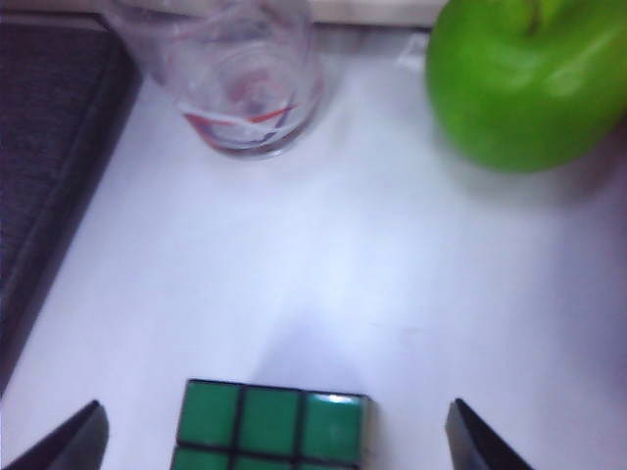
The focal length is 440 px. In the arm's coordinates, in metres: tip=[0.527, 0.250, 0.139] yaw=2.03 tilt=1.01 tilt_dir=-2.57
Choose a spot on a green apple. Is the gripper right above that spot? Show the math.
Green apple: pixel (529, 82)
Where the gripper would land: (325, 422)
Offset right in the image: about 0.076 m
Offset up in the image: about 0.111 m
Image right, in the arm's axes = (cos(yaw), sin(yaw)) = (cos(2.03), sin(2.03)) = (-0.443, 0.896)
Image up, in the arm's axes = (-sin(yaw), cos(yaw)) = (-0.896, -0.443)
Move = offset right * image right + offset up * image up = 0.076 * (-0.443, 0.896) + 0.111 * (-0.896, -0.443) = (-0.133, 0.019) m
Target = tip + move = (0.527, 0.250) + (-0.133, 0.019) = (0.394, 0.269) m
Length of the move = sqrt((-0.133)^2 + 0.019^2) = 0.134 m
Lined up (within 0.02 m)? 0.134 >= 0.02, so no
